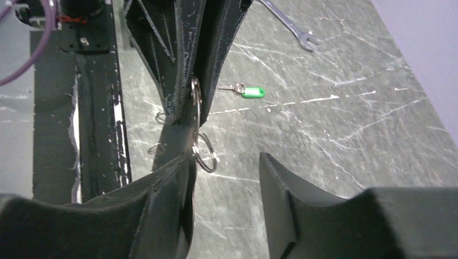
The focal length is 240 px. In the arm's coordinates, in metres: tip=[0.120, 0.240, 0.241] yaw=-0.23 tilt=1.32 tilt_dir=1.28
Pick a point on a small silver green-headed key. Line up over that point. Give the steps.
Small silver green-headed key: at (250, 93)
Going straight down, the gripper lands at: (193, 203)
Gap right in the picture ≈ 0.091 m
Gap up in the picture ≈ 0.206 m
Picture right, in the arm's axes = (cos(yaw), sin(yaw)) = (cos(-0.23), sin(-0.23)) = (0.974, -0.228)
Picture up, in the arm's axes = (-sin(yaw), cos(yaw)) = (0.228, 0.974)
Move = gap right * picture right + gap up * picture up = 0.091 * (0.974, -0.228) + 0.206 * (0.228, 0.974) = (0.136, 0.180) m
Goal = tip + move = (0.120, 0.240) + (0.136, 0.180) = (0.256, 0.420) m
Distance to move = sqrt(0.136^2 + 0.180^2) = 0.226 m
Lined up before moving (within 0.02 m)? 0.226 >= 0.02, so no
